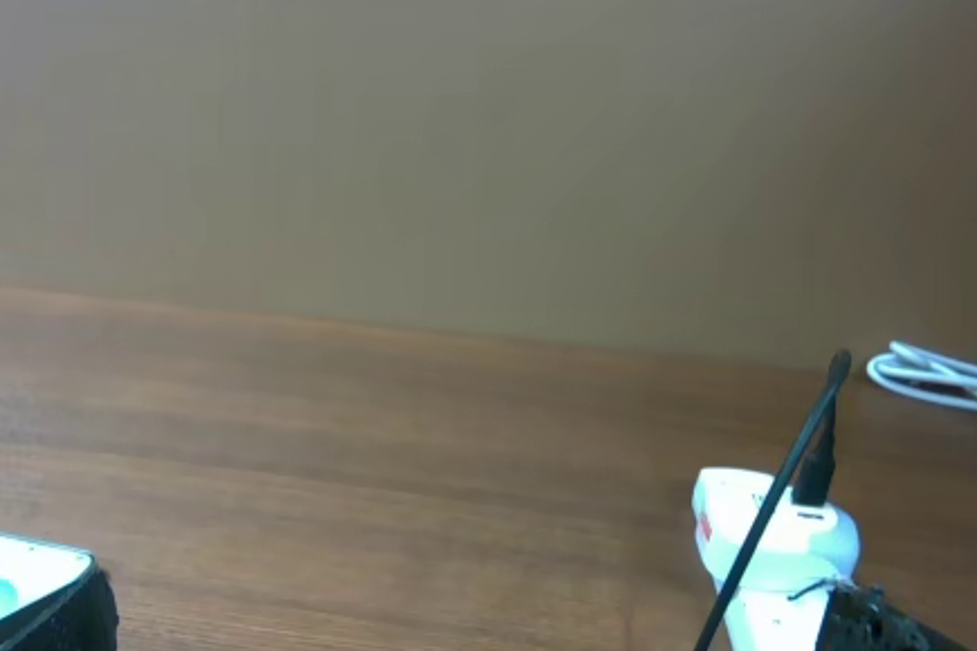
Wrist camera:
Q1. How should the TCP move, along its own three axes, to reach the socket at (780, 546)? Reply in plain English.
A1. Measured from the fingertips in the gripper's own frame, the socket at (780, 546) lies 13.9 centimetres to the right, 14.5 centimetres down and 19.1 centimetres forward.

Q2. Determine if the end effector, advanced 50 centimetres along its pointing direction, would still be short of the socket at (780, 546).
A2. no

